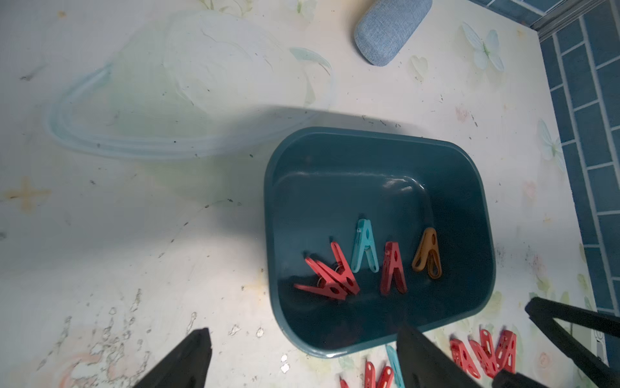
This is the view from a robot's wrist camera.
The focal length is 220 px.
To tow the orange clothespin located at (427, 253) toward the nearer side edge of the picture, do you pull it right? yes
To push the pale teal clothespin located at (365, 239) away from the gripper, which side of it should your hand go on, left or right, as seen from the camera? left
